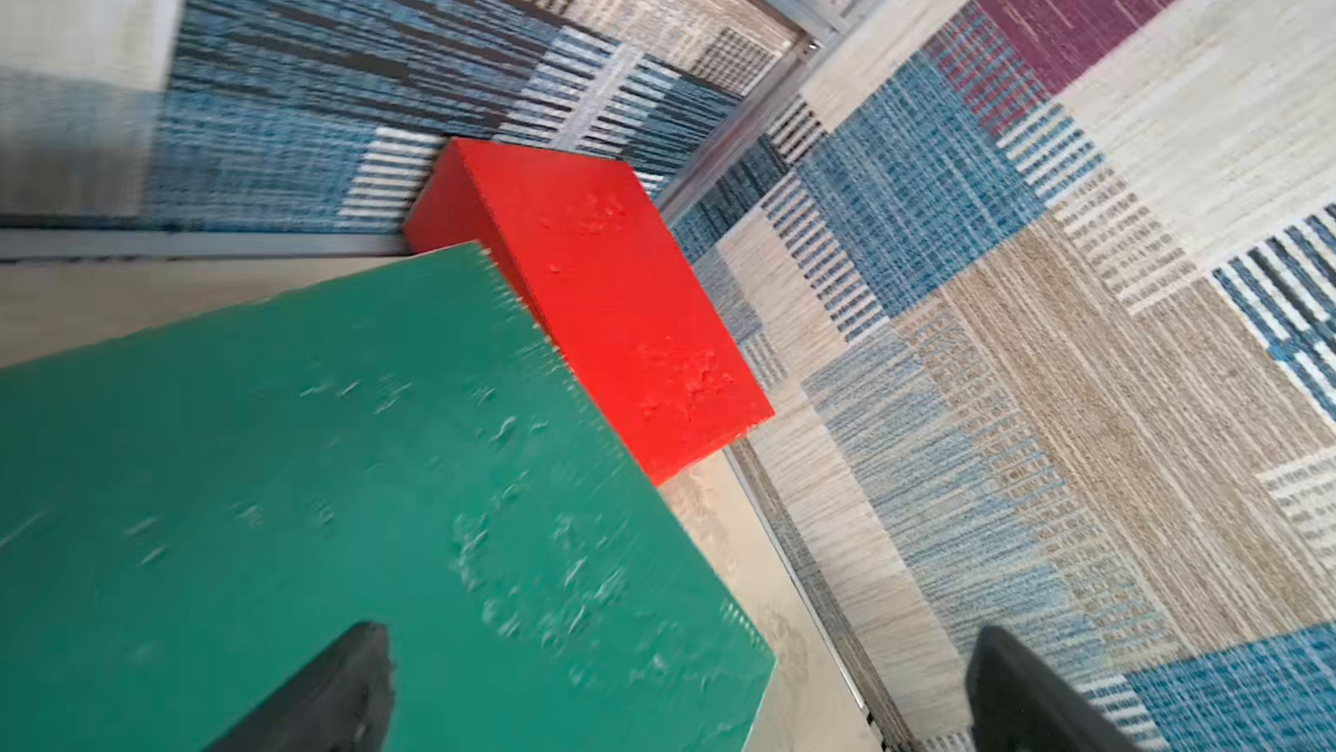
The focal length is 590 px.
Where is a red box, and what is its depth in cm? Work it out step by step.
Pixel: (564, 217)
Edge pixels: (453, 141), (748, 429)
Apparent size = √((748 − 453)² + (429 − 141)²) = 412 px
Actual size ≈ 36.9 cm
Distance = focal length × actual size ÷ apparent size = 590 × 36.9 ÷ 412 = 52.8 cm
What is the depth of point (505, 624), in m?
0.211
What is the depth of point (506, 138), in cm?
58.2
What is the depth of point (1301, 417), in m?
0.497
